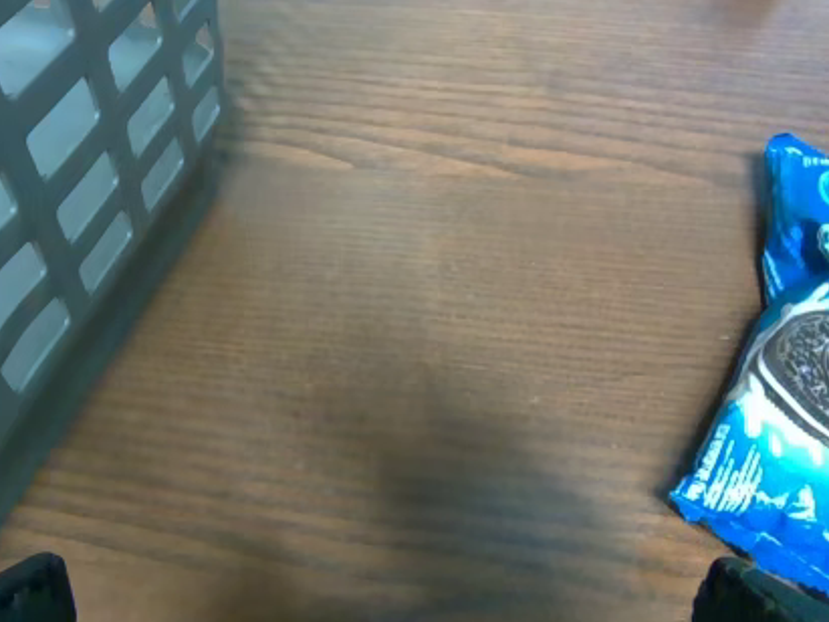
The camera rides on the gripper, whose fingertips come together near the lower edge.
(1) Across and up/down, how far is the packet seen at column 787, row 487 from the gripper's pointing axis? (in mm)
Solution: right: 118, then down: 42
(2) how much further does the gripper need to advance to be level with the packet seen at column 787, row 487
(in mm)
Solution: 80
